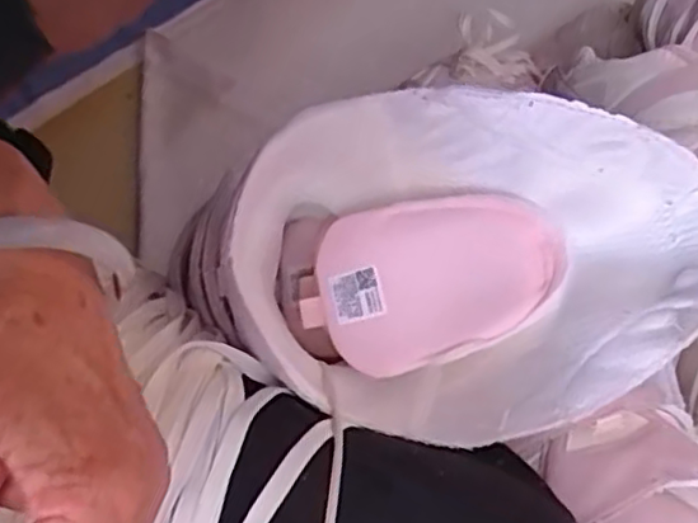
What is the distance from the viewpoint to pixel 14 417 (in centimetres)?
19.7

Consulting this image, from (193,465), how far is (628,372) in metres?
0.186

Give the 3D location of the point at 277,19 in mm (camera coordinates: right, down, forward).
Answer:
(-78, -267, 872)

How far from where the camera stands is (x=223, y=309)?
387mm

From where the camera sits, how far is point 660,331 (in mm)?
331

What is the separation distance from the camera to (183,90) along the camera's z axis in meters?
0.847

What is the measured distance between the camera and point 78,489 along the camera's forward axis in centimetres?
20.0

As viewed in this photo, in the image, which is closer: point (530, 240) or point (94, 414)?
point (94, 414)

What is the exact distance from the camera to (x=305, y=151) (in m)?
0.395

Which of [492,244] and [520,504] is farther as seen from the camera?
[492,244]

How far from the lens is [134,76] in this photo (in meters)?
0.838

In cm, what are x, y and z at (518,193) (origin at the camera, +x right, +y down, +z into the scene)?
(8.3, -3.3, 37.7)

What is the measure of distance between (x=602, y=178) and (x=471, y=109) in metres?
0.069

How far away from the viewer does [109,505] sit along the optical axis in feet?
0.663

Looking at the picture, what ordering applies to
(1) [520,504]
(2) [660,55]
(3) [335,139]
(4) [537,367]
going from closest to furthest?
1. (1) [520,504]
2. (4) [537,367]
3. (3) [335,139]
4. (2) [660,55]

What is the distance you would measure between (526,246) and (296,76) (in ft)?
1.787

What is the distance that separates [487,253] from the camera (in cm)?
37.4

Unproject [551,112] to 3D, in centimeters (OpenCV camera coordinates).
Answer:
(9.3, -6.8, 35.3)

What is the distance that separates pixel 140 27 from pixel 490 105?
617mm

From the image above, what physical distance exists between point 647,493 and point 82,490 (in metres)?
0.274

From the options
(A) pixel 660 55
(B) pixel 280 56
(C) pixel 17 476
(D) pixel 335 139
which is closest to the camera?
(C) pixel 17 476

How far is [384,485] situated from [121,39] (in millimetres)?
706

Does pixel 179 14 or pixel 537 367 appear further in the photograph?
pixel 179 14
